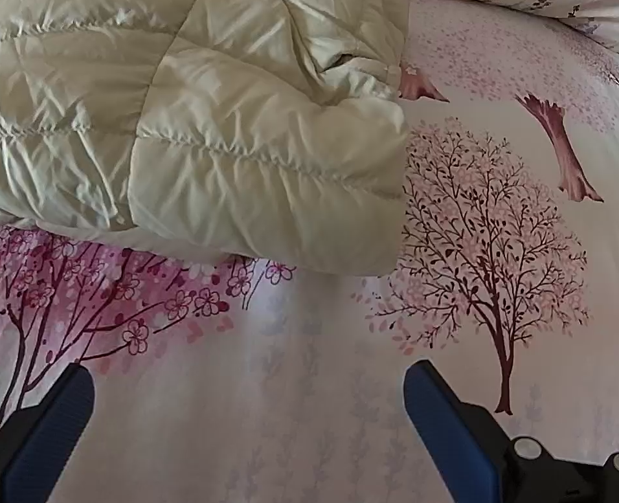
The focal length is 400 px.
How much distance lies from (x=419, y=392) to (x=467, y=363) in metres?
0.038

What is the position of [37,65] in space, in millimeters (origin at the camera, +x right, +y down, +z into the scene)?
(-82, -60, 93)

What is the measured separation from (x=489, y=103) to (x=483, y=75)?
0.127 ft

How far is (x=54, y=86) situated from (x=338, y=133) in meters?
0.085

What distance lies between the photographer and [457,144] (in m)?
0.200

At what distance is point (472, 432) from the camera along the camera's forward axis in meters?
0.077

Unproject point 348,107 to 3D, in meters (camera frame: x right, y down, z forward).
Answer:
(0.013, -0.044, 0.116)

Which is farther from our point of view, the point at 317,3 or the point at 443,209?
the point at 443,209

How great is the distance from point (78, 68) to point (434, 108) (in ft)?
0.625

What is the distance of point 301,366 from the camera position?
12.5 cm

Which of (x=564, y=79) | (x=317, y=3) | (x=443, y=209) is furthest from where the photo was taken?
(x=564, y=79)

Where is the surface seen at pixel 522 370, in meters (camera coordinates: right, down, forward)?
(0.083, 0.044, 0.131)

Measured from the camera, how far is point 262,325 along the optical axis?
0.432ft

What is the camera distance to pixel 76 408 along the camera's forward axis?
0.281 ft

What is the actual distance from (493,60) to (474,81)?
53 millimetres

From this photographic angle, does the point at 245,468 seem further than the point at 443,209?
No

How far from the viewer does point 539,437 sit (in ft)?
0.383

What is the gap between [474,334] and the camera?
0.138 metres

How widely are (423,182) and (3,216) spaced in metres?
0.180

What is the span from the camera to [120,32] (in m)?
0.104

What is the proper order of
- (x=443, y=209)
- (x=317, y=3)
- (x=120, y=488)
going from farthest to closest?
1. (x=443, y=209)
2. (x=317, y=3)
3. (x=120, y=488)

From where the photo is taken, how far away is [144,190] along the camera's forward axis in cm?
9.8

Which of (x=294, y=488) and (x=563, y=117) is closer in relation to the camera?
(x=294, y=488)
